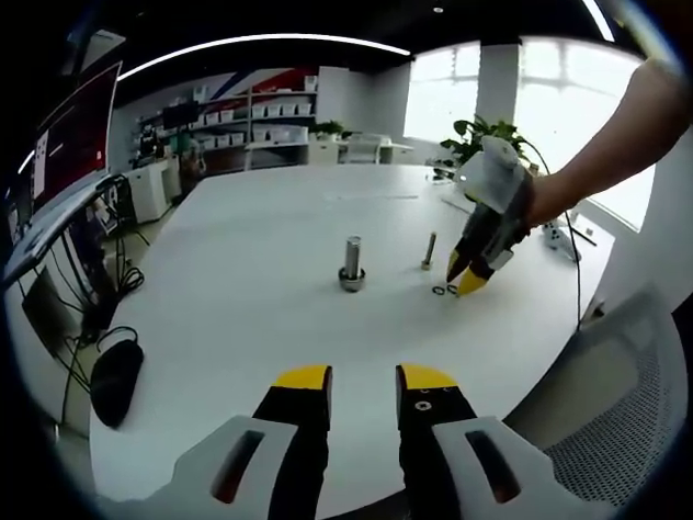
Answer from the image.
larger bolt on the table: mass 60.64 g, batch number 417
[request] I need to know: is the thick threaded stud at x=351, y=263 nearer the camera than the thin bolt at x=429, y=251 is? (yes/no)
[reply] yes
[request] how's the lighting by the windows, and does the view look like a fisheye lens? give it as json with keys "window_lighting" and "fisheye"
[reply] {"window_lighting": "overexposed", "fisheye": true}
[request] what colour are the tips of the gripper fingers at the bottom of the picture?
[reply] yellow
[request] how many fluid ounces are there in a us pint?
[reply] 16 fluid ounces
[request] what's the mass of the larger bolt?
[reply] 60.64 g
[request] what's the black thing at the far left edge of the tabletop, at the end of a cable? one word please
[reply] mouse
